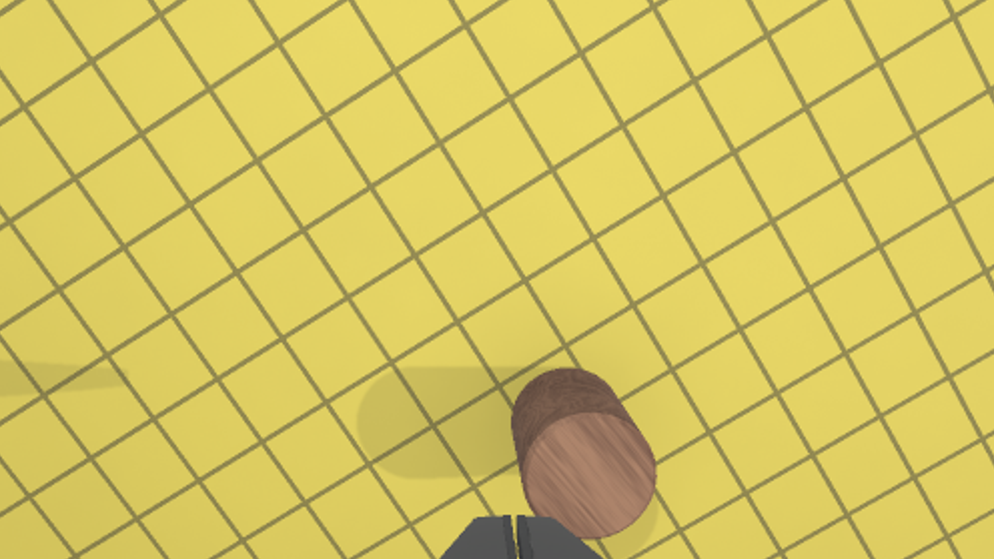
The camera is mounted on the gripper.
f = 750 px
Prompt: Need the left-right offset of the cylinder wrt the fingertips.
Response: right 2.1 centimeters

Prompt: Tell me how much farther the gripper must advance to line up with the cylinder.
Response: 5.2 centimeters

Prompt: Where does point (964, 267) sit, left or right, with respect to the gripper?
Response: right

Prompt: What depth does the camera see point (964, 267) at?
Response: 22.9 centimeters

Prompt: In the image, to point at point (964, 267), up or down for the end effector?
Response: up

